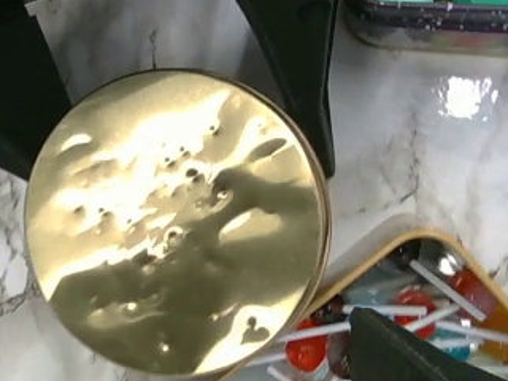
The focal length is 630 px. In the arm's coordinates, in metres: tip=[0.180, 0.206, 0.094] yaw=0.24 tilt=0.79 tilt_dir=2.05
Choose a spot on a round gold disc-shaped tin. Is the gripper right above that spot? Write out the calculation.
Round gold disc-shaped tin: pixel (180, 216)
Going straight down, the gripper lands at: (184, 311)
Gap right in the image: about 0.000 m
Gap up in the image: about 0.025 m
Image right, in the arm's axes = (cos(yaw), sin(yaw)) = (cos(0.24), sin(0.24)) = (0.971, 0.238)
Image up, in the arm's axes = (-sin(yaw), cos(yaw)) = (-0.238, 0.971)
Move = gap right * image right + gap up * image up = 0.000 * (0.971, 0.238) + 0.025 * (-0.238, 0.971) = (-0.006, 0.024) m
Goal = tip + move = (0.180, 0.206) + (-0.006, 0.024) = (0.174, 0.230) m
Length of the move = sqrt((-0.006)^2 + 0.024^2) = 0.025 m
Lined up (within 0.02 m)? 0.025 >= 0.02, so no
